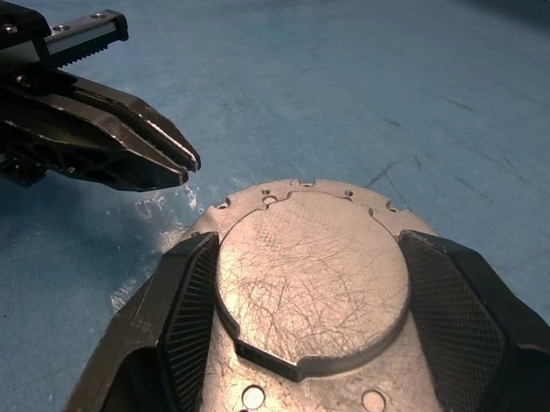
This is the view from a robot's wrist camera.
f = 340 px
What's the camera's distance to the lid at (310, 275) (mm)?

Somewhere near 94 mm.

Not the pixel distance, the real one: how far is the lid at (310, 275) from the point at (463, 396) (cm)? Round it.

4 cm

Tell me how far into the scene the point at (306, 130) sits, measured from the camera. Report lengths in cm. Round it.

The camera is 23 cm from the point at (306, 130).

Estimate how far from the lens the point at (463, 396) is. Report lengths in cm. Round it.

Its depth is about 7 cm.

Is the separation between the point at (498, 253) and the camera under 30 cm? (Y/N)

Y

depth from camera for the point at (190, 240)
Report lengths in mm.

97 mm or so.

